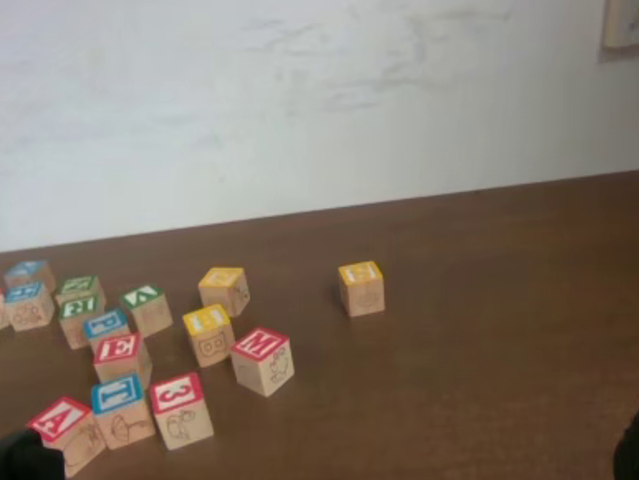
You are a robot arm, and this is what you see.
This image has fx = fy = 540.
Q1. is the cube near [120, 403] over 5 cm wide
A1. No

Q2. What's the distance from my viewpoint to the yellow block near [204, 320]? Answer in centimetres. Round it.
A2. 40 cm

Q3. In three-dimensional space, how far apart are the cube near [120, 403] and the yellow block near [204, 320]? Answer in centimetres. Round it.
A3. 9 cm

